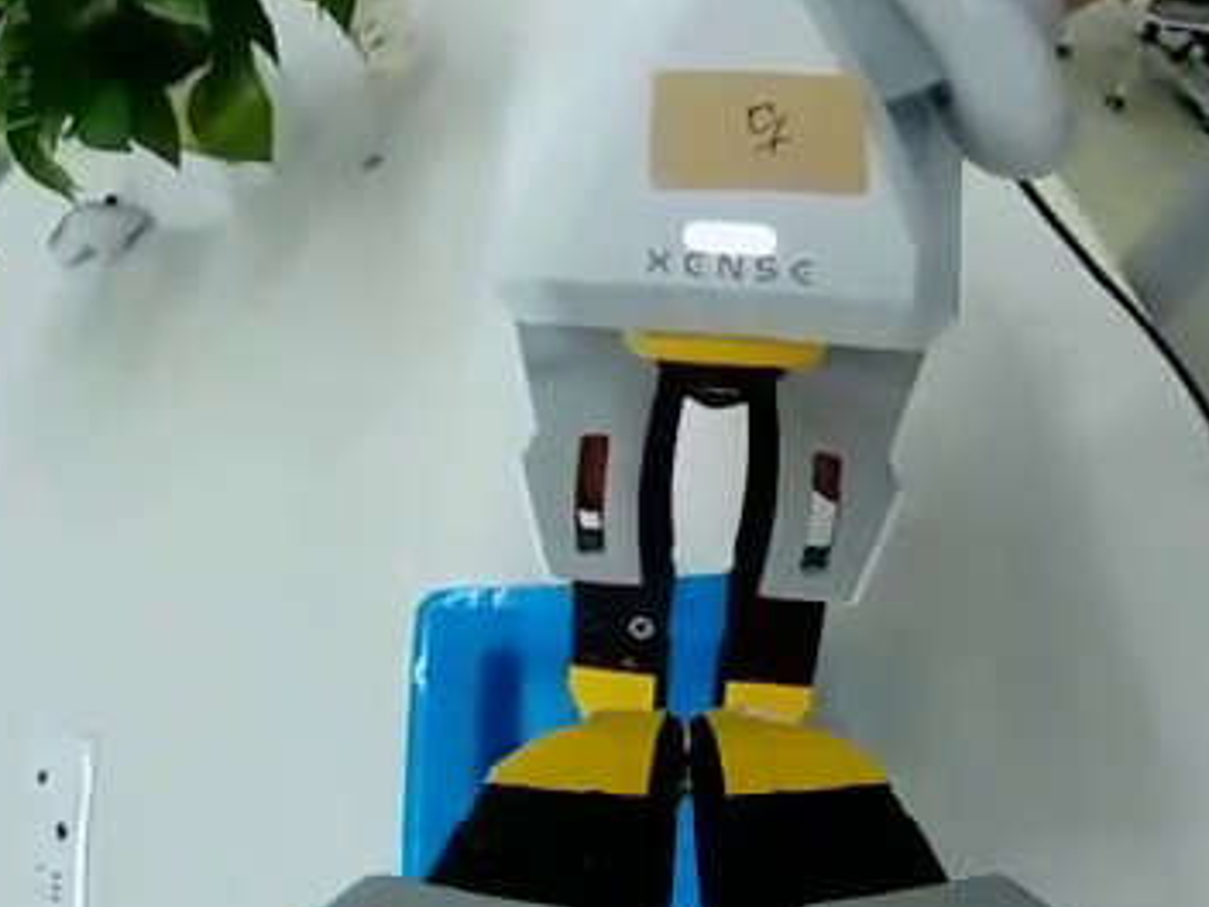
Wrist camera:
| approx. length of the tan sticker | 27 millimeters |
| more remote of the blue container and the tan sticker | The blue container |
